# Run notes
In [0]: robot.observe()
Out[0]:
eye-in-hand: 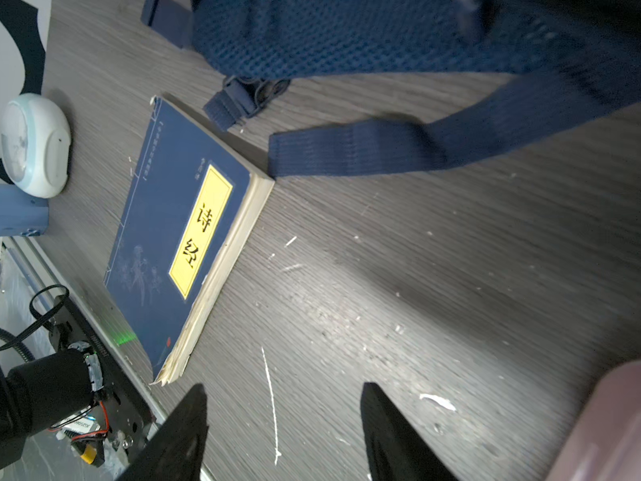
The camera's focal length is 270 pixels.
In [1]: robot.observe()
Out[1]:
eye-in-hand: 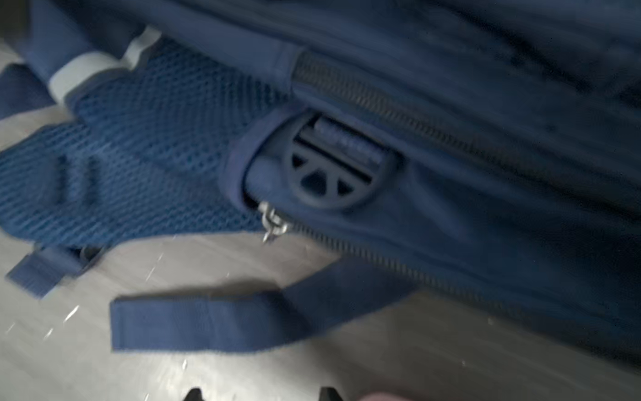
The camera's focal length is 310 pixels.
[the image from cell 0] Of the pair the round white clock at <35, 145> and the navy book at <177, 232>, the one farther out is the round white clock.
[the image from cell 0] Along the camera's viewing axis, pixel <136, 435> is 24.1 cm out.
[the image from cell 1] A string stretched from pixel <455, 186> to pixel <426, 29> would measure 4.4 cm.
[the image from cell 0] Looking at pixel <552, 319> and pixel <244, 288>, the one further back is pixel <244, 288>.
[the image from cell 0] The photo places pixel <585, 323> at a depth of 11.9 cm.
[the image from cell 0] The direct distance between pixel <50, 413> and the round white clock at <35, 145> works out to 25.3 cm.
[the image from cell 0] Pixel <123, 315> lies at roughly 23.8 cm from the camera.
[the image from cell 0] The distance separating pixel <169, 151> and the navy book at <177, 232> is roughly 5.9 cm.
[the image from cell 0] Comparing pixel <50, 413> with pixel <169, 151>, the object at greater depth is pixel <50, 413>.
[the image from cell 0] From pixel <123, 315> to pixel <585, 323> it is 31.8 cm.
